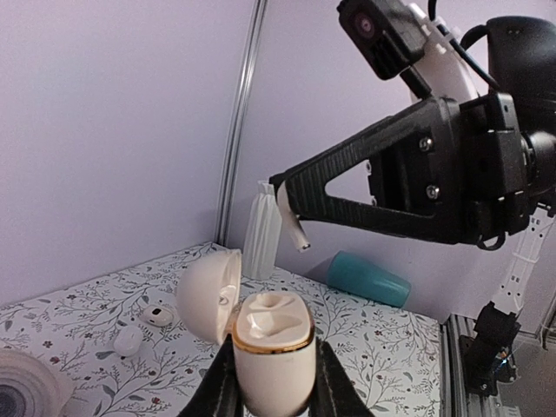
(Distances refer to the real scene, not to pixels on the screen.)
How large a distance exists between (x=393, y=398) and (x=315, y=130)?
25.96 inches

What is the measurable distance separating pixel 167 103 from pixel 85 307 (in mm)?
476

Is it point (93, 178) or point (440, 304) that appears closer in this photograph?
point (93, 178)

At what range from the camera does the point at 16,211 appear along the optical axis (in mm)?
377

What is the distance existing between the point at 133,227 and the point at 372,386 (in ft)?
1.952

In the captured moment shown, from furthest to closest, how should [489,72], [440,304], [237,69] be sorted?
[237,69] → [440,304] → [489,72]

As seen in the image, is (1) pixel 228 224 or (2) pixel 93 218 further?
(1) pixel 228 224

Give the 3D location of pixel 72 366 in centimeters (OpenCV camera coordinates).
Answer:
(-29.3, 23.5, 31.5)

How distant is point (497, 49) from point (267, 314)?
7.98 inches

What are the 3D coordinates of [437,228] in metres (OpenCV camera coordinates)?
(0.072, 0.011, 0.118)

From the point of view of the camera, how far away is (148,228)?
0.685 m

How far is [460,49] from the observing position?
0.124 metres

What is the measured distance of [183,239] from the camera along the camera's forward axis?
2.659 ft

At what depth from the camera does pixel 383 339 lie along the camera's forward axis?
538 mm

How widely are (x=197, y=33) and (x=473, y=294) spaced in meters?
0.982

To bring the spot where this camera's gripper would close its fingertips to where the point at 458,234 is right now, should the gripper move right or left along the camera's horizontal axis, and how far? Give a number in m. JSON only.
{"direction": "right", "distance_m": 0.083}

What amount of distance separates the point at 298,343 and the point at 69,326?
51.0cm

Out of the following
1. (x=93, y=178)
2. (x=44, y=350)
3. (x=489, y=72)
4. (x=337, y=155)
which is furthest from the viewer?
(x=93, y=178)

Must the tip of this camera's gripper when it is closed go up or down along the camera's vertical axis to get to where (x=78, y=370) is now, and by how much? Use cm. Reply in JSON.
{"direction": "down", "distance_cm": 18.6}

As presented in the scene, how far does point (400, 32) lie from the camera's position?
0.418ft

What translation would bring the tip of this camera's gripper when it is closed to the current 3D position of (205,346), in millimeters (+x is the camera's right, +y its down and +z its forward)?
(-116, 185, 354)

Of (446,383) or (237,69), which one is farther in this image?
(237,69)

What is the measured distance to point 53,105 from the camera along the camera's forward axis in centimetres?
39.6

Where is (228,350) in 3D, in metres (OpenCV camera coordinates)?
(-0.015, 0.047, 0.086)

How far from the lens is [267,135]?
85.7cm

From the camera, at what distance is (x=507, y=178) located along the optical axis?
0.326 ft

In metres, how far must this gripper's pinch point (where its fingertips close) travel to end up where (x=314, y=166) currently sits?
0.074
